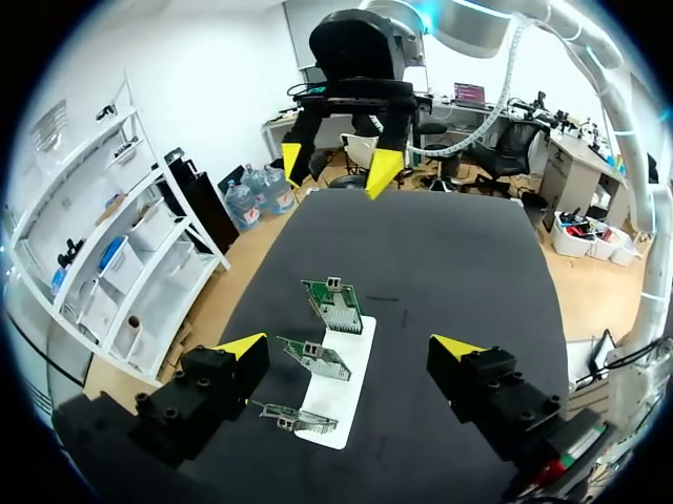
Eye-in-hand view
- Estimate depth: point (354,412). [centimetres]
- Roughly 26.5 cm.
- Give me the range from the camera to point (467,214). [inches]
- Point (467,214) sits about 20.0 in away.
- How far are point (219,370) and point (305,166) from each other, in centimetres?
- Straight line: 17.3 cm.
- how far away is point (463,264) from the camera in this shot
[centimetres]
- Its depth is about 41.1 cm.
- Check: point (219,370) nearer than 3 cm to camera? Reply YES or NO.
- NO.
